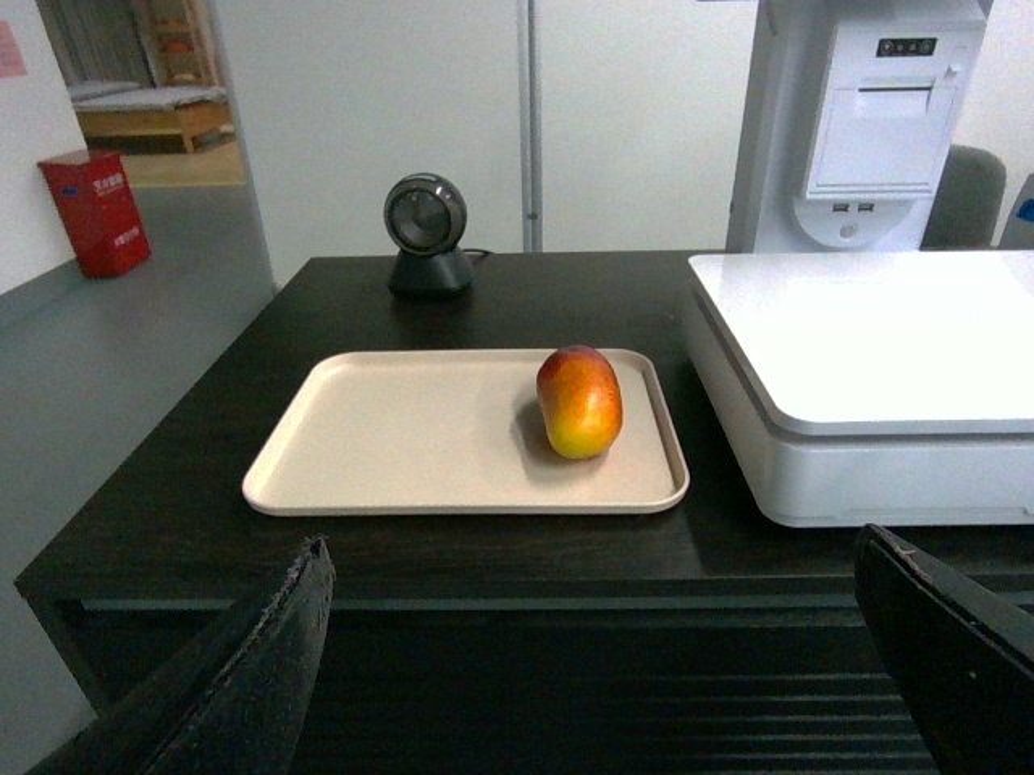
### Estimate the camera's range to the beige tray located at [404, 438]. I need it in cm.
50.0

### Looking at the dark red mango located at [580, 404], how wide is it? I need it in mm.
58

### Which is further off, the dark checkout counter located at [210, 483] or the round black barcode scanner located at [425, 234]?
round black barcode scanner

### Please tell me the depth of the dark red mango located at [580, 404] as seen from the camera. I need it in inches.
17.5

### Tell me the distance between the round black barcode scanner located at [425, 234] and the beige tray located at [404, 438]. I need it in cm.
31.3

